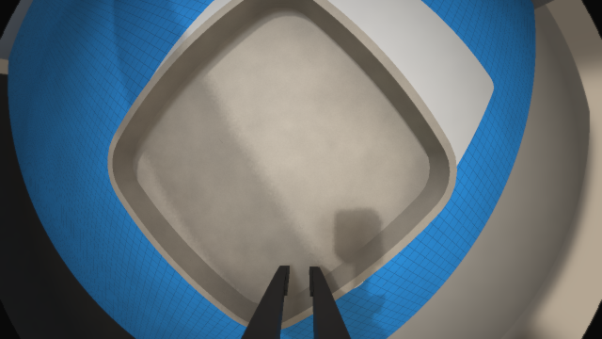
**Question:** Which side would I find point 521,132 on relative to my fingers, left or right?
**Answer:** Right.

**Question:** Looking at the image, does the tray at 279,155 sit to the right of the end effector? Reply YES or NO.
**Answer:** NO.

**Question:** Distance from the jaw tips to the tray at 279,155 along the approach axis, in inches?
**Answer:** 0.5 in.

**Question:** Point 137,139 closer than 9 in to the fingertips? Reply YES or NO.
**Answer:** YES.

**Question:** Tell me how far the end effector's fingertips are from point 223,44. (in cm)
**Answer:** 18.6 cm.

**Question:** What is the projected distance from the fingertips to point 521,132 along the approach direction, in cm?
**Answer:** 2.2 cm.

